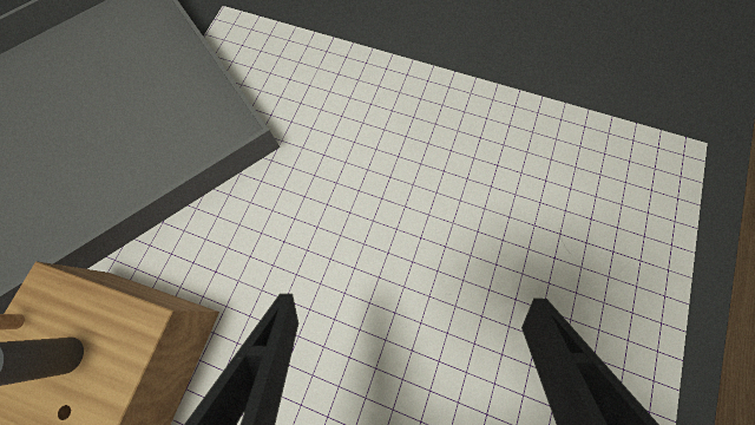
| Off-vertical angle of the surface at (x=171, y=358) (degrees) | 0 |
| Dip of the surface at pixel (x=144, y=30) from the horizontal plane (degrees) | 0 |
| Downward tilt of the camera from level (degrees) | 73 |
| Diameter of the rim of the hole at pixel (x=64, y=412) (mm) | 6 |
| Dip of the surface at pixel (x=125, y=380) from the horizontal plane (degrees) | 0 |
